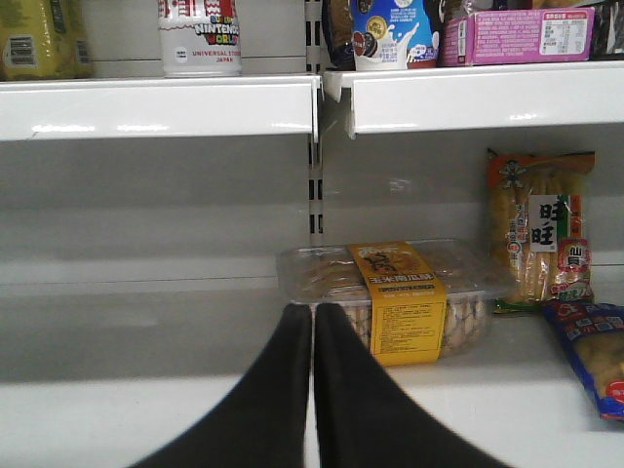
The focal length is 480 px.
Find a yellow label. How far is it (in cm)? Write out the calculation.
Pixel: (408, 294)
Edge pixels: (372, 307), (444, 291)
Size in pixels = sqrt((444 - 372)**2 + (307 - 291)**2) = 74 px
Actual size ~ 7.1 cm
Distance from the camera = focal length * actual size / size in pixels = 480 * 7.1 / 74 = 46.1 cm
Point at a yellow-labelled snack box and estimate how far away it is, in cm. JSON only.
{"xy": [400, 331], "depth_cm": 47.0}
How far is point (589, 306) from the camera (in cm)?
53.9
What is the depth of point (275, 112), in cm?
26.7
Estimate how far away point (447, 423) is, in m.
0.42
